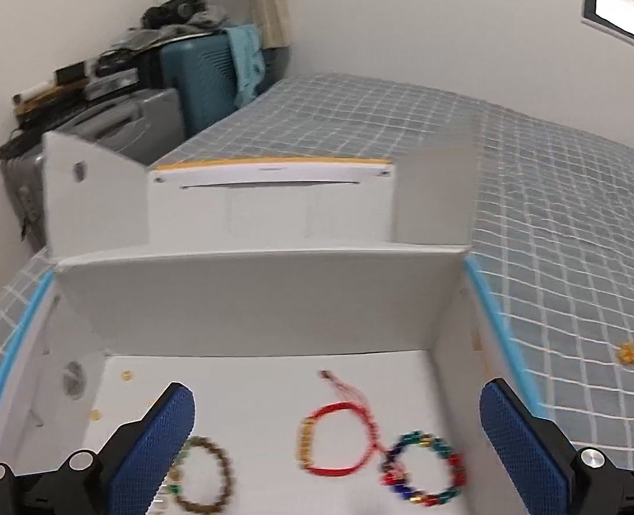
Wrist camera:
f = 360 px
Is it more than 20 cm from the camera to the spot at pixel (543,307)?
yes
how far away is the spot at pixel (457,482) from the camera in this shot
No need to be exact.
about 22 cm
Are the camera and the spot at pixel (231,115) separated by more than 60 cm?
yes
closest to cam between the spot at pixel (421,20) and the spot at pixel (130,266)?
the spot at pixel (130,266)
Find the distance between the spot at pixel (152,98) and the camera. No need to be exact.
about 74 cm
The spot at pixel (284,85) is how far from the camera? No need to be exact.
about 108 cm
